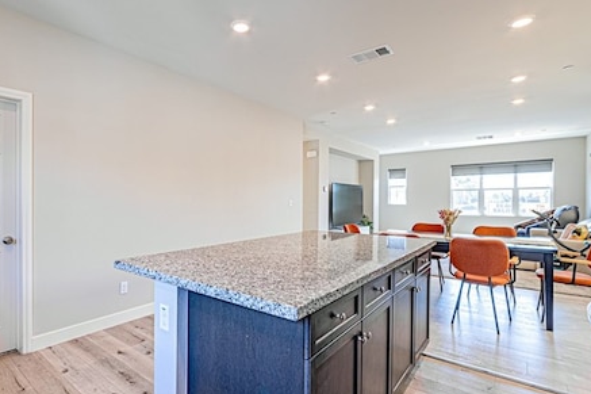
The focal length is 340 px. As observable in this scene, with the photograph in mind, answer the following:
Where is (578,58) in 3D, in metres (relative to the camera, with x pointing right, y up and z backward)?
(2.71, 1.32, -3.82)

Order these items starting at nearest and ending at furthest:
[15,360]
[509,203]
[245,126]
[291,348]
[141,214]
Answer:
[291,348]
[15,360]
[141,214]
[245,126]
[509,203]

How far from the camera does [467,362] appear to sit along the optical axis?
2.68m

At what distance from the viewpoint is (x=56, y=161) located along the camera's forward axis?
2602 mm

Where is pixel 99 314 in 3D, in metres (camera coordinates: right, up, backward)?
(-1.83, -1.09, -2.86)

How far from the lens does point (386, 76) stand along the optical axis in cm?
410

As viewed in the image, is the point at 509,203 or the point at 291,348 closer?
the point at 291,348

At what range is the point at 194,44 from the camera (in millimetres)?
3102

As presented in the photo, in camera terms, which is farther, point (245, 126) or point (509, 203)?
point (509, 203)

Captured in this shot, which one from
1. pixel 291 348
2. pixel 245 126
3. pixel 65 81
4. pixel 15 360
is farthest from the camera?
pixel 245 126

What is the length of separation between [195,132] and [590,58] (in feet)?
13.4

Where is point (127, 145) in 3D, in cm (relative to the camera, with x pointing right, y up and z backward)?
(-165, 50, -317)

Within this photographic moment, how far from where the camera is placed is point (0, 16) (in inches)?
92.5

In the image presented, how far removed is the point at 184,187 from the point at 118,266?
8.03ft

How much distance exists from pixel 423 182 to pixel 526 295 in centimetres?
529

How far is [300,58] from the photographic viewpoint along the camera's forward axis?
353 centimetres

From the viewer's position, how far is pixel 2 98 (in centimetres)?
233

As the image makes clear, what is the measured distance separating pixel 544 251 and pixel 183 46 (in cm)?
394

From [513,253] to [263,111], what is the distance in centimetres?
355

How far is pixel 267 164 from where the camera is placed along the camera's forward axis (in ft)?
17.0

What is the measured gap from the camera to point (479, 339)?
316 centimetres

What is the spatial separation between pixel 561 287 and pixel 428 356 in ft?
11.8
